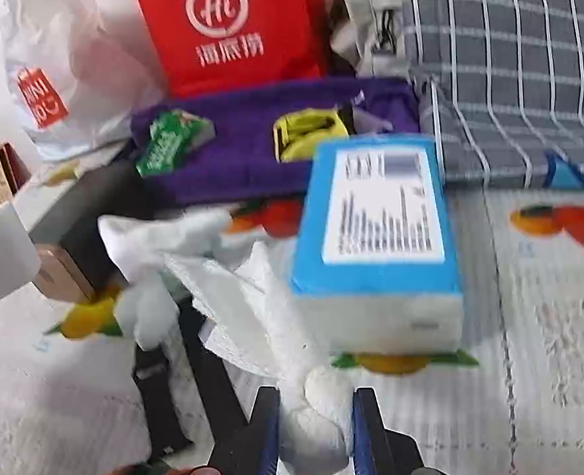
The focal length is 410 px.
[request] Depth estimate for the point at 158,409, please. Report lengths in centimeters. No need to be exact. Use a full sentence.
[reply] The point at 158,409 sits 23 centimetres from the camera.
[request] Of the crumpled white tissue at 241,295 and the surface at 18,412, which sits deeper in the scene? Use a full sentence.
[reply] Of the crumpled white tissue at 241,295 and the surface at 18,412, the one with the larger depth is the surface at 18,412.
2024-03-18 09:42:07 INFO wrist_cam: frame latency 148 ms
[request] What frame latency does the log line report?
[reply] The log line reports a frame latency of 148 ms.
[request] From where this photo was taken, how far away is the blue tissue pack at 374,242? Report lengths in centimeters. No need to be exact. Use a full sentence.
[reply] The blue tissue pack at 374,242 is at a depth of 22 centimetres.
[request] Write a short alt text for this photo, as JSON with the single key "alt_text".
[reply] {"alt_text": "A gripper holding a crumpled white tissue over a cluttered table with a fruit-patterned cover"}
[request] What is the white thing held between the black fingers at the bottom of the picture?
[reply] A crumpled tissue
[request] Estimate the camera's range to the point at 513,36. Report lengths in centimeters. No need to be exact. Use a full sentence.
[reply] Along the camera's viewing axis, the point at 513,36 is 37 centimetres out.
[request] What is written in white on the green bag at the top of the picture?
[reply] The bag is red; it says Hi and 海底捞
